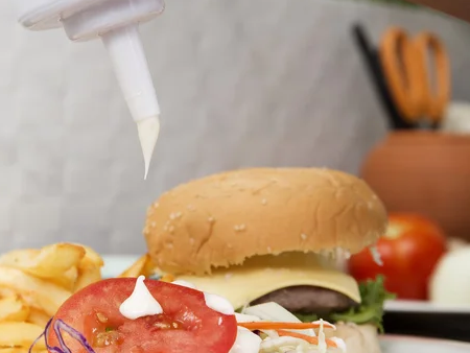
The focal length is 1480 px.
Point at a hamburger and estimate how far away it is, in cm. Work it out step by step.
Location: (276, 243)
Opposite edges: (150, 208), (380, 279)
Size in pixels = √((380 - 150)² + (279 - 208)²) = 241 px
Real size ≈ 10.5 cm
Distance from the camera = focal length × real size / size in pixels = 1480 × 10.5 / 241 = 64.5 cm
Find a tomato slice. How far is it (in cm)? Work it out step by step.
Location: (144, 336)
Opposite edges: (48, 336), (234, 336)
Size in pixels = 234 - 48 = 186 px
Real size ≈ 6.6 cm
Distance from the camera = focal length × real size / size in pixels = 1480 × 6.6 / 186 = 52.5 cm
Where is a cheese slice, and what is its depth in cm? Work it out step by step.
Location: (275, 278)
Opposite edges: (177, 278), (352, 278)
Size in pixels = 352 - 177 = 175 px
Real size ≈ 7.7 cm
Distance from the camera = focal length × real size / size in pixels = 1480 × 7.7 / 175 = 65.1 cm
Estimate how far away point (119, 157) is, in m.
0.893
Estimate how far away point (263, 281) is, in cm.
64.0
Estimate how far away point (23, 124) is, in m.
0.847
